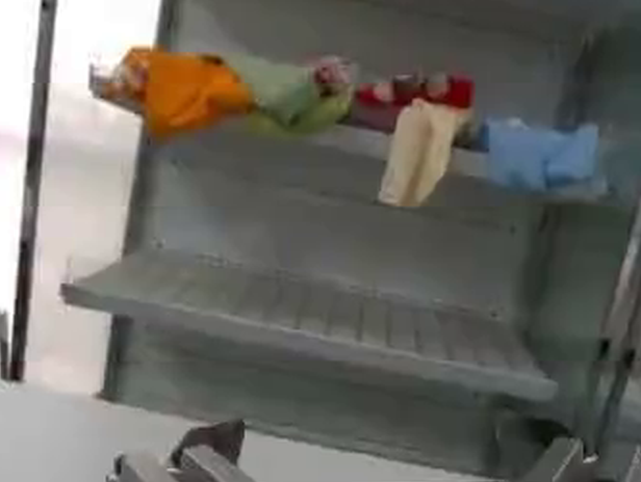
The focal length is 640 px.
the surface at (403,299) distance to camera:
1.47 m
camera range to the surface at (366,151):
1.08 m
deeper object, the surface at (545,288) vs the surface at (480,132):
the surface at (545,288)
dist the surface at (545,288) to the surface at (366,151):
0.56 m
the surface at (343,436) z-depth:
1.50 m
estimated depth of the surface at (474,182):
1.41 m
